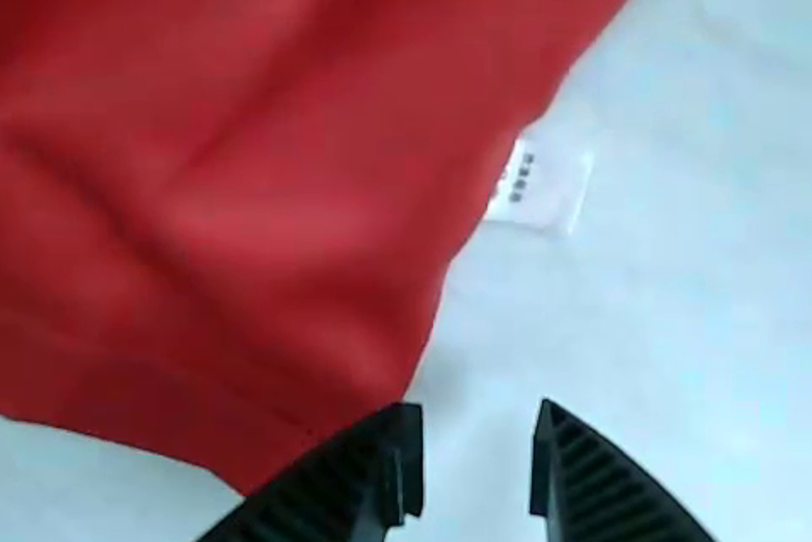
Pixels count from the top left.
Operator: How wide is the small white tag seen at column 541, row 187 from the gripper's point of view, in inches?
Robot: 0.6 inches
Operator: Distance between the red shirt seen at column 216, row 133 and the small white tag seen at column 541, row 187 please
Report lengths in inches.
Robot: 2.0 inches
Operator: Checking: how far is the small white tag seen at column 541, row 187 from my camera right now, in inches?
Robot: 4.9 inches
